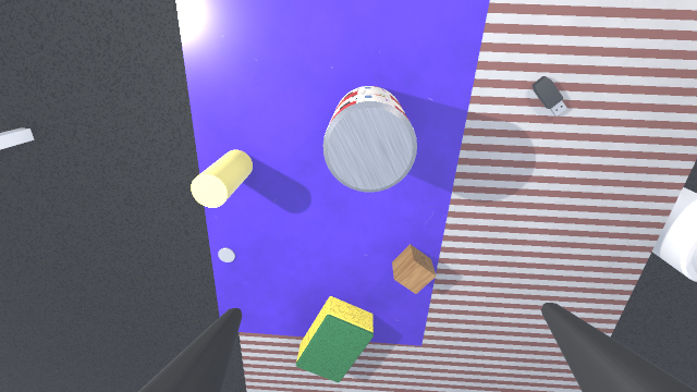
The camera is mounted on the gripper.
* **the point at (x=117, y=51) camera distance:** 116.5 cm
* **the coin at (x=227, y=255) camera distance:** 44.0 cm
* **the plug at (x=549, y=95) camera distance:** 33.4 cm
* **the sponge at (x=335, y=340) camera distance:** 44.1 cm
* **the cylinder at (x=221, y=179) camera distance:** 31.5 cm
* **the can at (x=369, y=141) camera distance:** 25.9 cm
